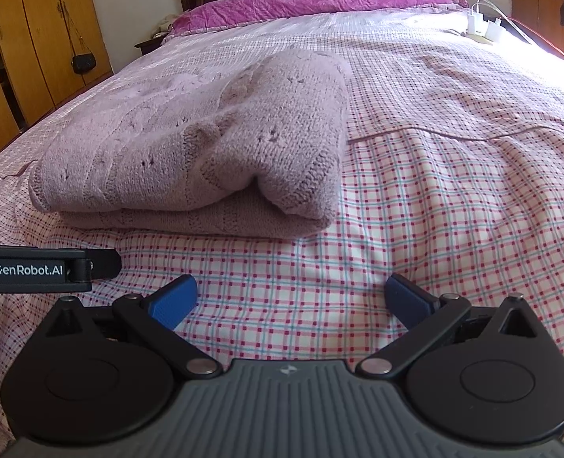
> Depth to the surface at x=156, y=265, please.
16.5 cm
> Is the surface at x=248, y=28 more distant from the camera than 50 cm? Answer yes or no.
yes
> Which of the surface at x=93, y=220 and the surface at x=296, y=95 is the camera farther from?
the surface at x=93, y=220
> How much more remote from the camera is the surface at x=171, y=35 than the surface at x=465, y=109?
107.8 cm
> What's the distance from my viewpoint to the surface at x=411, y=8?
116.7 cm
